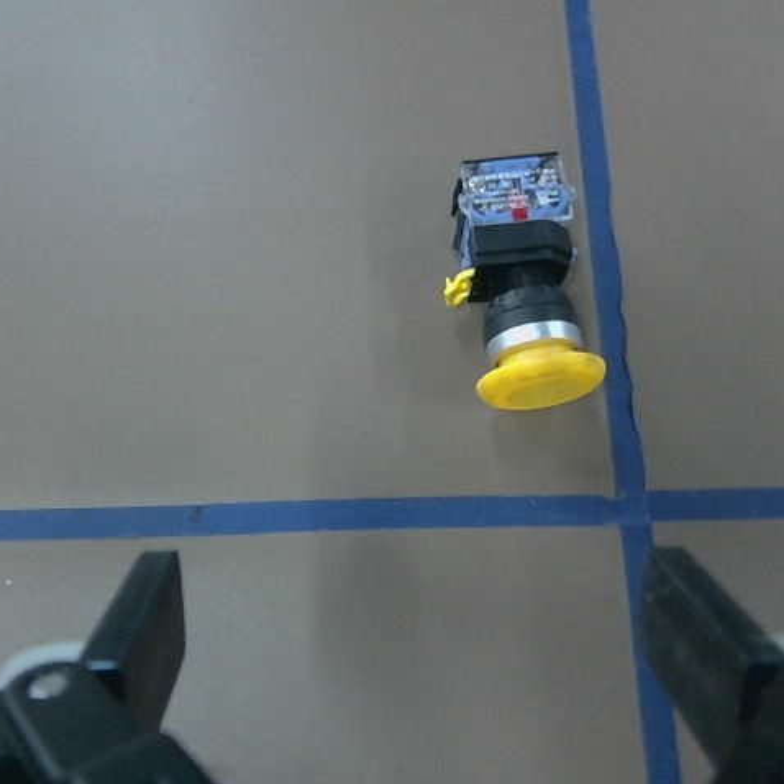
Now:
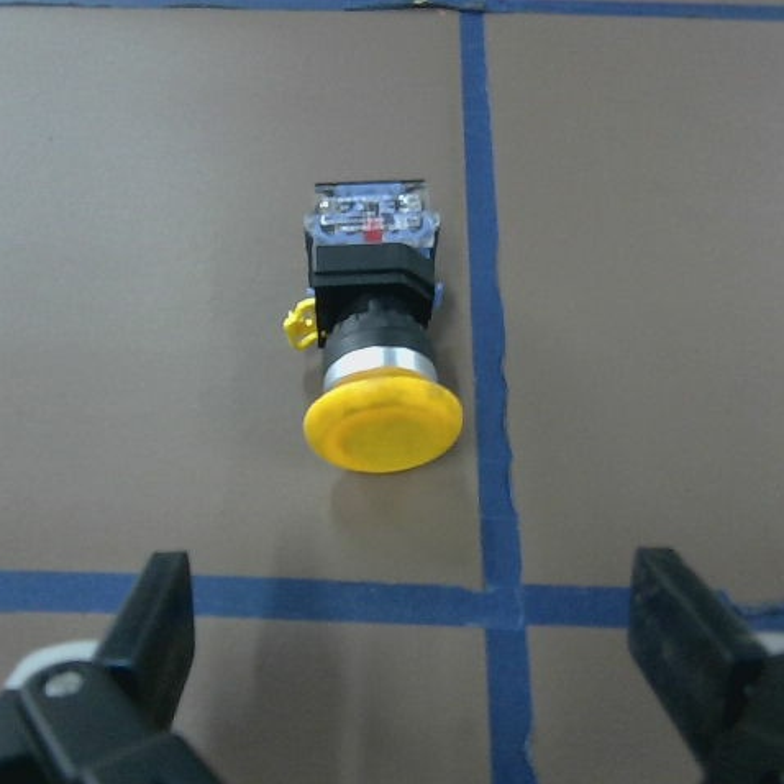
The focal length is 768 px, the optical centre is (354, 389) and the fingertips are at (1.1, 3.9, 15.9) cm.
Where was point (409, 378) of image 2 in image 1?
[563, 347]
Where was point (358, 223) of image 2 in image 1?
[505, 201]
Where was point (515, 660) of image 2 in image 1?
[644, 548]
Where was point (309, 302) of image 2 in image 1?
[467, 274]
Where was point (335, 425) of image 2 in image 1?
[507, 387]
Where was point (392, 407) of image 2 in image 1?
[557, 374]
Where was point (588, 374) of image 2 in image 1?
[693, 311]
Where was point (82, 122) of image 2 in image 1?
[216, 86]
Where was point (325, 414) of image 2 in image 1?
[500, 380]
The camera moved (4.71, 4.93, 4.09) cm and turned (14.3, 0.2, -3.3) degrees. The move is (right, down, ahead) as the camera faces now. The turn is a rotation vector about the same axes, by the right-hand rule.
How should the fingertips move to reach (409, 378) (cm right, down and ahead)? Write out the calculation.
In image 1: (563, 347)
Lens distortion: small
With the camera's turn undone = (563, 347) rotated by (-14.3, -0.2, 3.3) degrees = (561, 553)
Parallax in y = 553 − 378 = 175 px
Pixels from centre = 553 − 389 = 164 px
Depth = (focal length × move down − pixels from centre × move ahead) / parallax = (768 × 4.93 − 164 × 4.09) / 175 = (3786.24 − 670.76) / 175 = 3115.48 / 175 = 17.8 cm
Right of the camera = (x − centre x) × depth / focal length = (409 − 354) × 17.8 / 768 = 1.3 cm
Down from the camera = (y − centre y) × depth / focal length = (378 − 389) × 17.8 / 768 = -0.3 cm
From the fingertips = (right, down, depth) − fingertips = (1.3, -0.3, 17.8) − (1.1, 3.9, 15.9) = (0.2, -4.2, 1.9) cm
Between the fingers? no
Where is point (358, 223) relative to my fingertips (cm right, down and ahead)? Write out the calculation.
In image 1: (505, 201)
Lens distortion: small
With the camera's turn undone = (505, 201) rotated by (-14.3, -0.2, 3.3) degrees = (503, 405)
Parallax in y = 405 − 223 = 182 px
Pixels from centre = 405 − 389 = 16 px
Depth = (focal length × move down − pixels from centre × move ahead) / parallax = (768 × 4.93 − 16 × 4.09) / 182 = (3786.24 − 65.44) / 182 = 3720.8 / 182 = 20.4 cm
Right of the camera = (x − centre x) × depth / focal length = (358 − 354) × 20.4 / 768 = 0.1 cm
Down from the camera = (y − centre y) × depth / focal length = (223 − 389) × 20.4 / 768 = -4.4 cm
From the fingertips = (right, down, depth) − fingertips = (0.1, -4.4, 20.4) − (1.1, 3.9, 15.9) = (-1.0, -8.3, 4.5) cm
Between the fingers? no
